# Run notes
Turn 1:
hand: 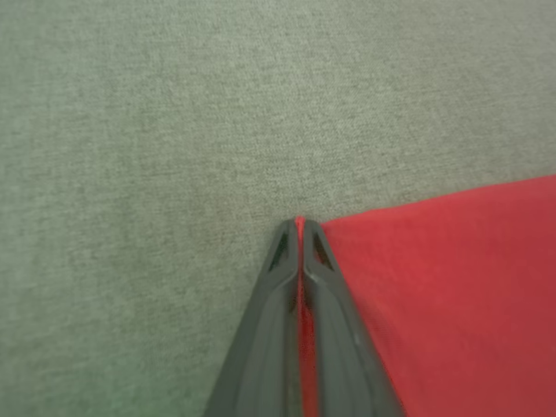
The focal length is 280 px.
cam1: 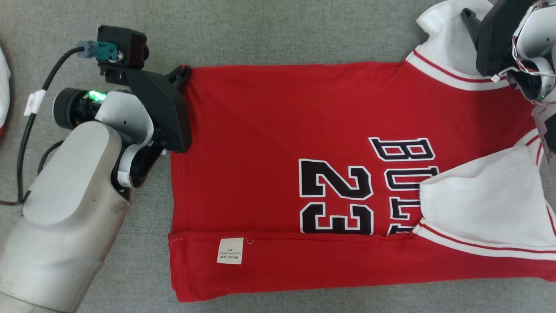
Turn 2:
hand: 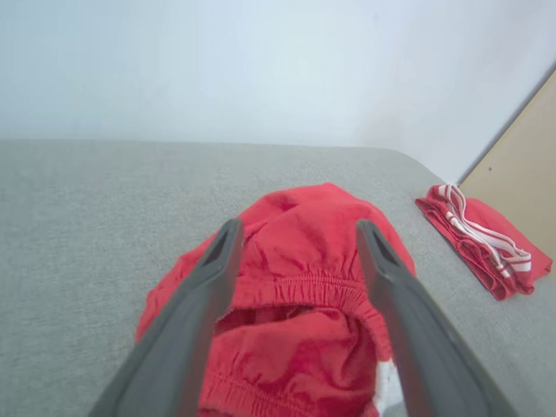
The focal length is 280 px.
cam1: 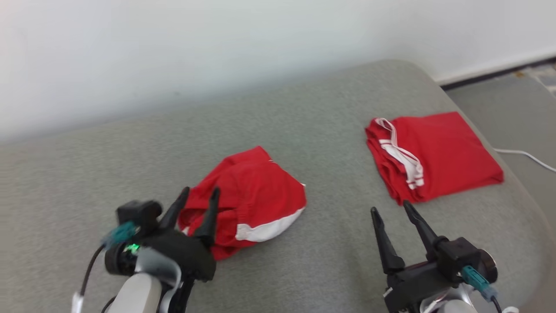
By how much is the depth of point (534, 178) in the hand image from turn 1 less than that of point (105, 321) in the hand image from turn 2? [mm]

50 mm

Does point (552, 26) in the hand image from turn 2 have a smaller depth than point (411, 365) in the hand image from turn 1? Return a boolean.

false

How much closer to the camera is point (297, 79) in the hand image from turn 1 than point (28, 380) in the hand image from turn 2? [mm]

20 mm

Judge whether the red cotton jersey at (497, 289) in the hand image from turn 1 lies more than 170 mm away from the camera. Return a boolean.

false

